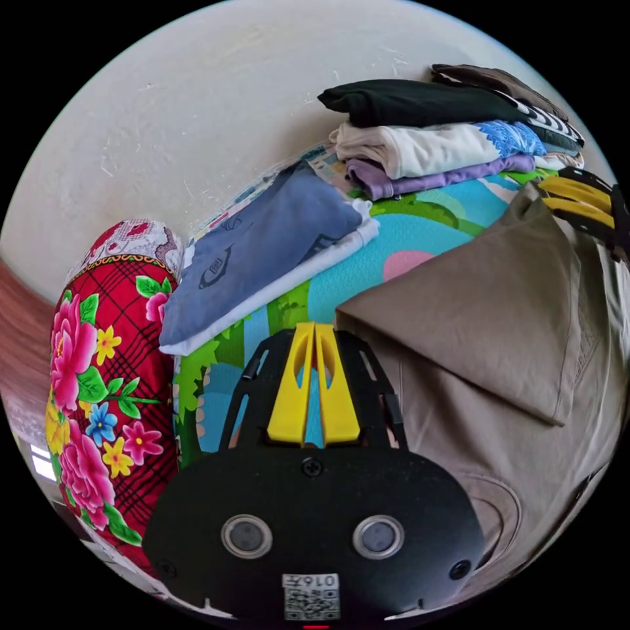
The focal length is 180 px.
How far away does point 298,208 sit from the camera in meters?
0.27

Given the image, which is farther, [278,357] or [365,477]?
[278,357]

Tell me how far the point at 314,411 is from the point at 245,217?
48.4 centimetres

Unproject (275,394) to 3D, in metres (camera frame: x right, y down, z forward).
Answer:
(-0.018, 0.031, 0.074)

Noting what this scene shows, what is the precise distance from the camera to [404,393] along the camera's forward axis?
0.16 meters

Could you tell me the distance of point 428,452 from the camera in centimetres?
13.1

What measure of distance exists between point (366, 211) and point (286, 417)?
0.972 feet

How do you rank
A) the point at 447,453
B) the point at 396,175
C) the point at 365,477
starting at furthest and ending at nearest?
1. the point at 396,175
2. the point at 447,453
3. the point at 365,477

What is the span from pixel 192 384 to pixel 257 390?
329 millimetres

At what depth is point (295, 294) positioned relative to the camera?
279 mm

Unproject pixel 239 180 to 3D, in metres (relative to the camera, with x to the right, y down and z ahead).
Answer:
(-0.265, -0.481, 0.485)

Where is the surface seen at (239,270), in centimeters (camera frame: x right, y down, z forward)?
(-14.2, -9.2, 30.9)

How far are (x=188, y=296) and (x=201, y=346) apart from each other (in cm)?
12.7

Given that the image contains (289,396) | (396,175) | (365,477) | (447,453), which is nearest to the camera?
(365,477)

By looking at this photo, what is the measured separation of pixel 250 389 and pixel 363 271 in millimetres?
221

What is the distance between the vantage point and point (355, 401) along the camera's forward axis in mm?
71

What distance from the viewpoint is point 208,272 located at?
37.4 centimetres

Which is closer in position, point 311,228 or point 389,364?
point 389,364

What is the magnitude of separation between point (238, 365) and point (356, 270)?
23.2 cm

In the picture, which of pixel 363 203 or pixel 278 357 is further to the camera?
pixel 363 203

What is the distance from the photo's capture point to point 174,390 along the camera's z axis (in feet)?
1.05

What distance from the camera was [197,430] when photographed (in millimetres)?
255

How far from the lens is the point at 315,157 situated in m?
0.46
